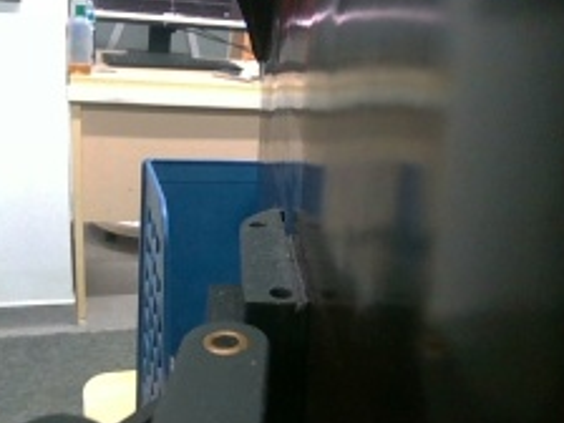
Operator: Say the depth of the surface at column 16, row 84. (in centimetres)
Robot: 131.9
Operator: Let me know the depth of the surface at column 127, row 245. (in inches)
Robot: 84.0
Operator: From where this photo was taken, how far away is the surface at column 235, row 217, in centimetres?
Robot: 34.0
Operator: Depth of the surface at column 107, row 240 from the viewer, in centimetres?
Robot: 215.4
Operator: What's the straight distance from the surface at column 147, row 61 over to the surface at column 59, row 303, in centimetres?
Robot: 78.7
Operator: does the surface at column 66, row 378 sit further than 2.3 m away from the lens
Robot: no
